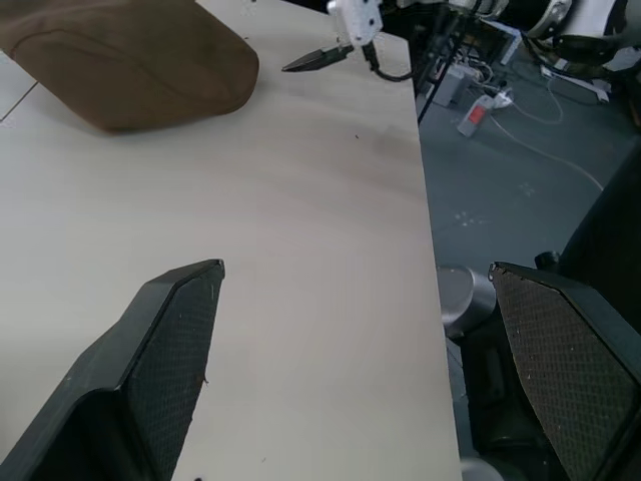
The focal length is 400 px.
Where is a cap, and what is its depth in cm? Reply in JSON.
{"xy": [121, 61], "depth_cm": 32.1}
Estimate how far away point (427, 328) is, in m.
0.321
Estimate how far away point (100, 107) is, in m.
0.330
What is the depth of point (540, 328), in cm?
8.1
